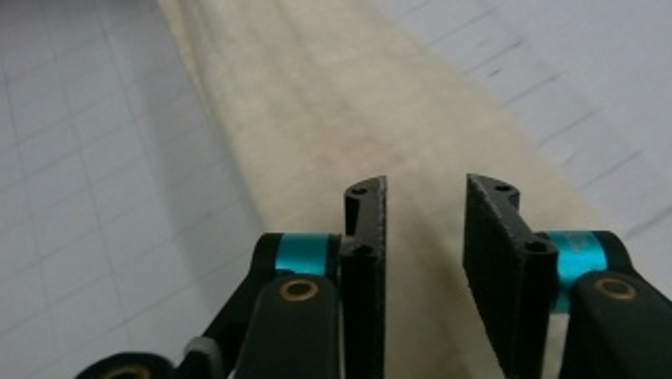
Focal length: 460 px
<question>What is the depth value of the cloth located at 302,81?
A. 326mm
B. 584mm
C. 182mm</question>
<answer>C. 182mm</answer>
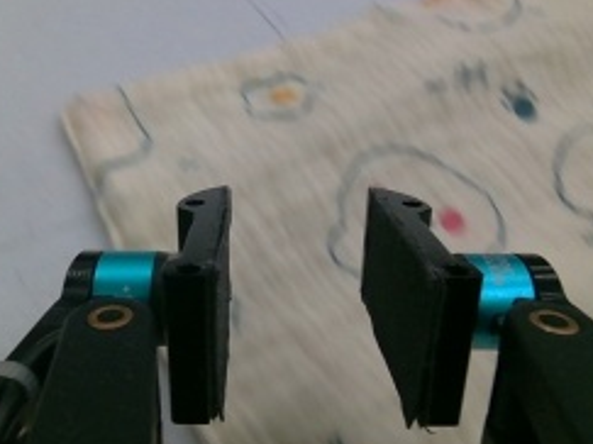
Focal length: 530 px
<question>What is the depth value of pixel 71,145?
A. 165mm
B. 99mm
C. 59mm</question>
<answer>A. 165mm</answer>
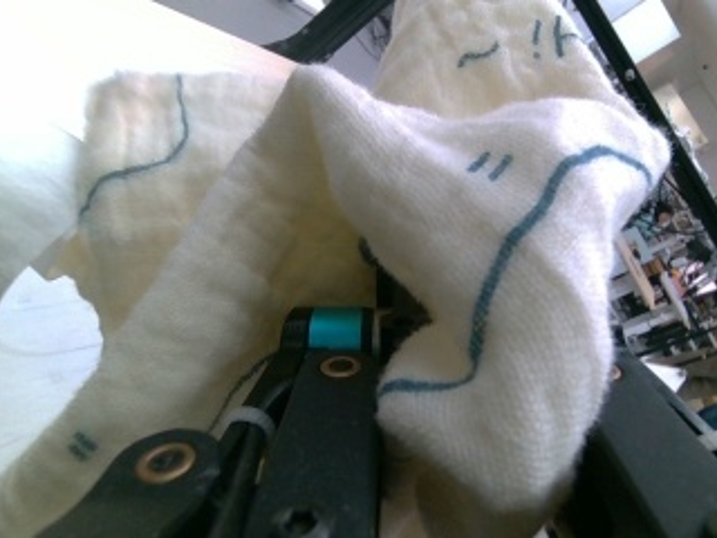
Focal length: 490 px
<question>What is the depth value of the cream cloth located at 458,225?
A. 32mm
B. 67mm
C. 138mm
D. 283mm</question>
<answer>B. 67mm</answer>
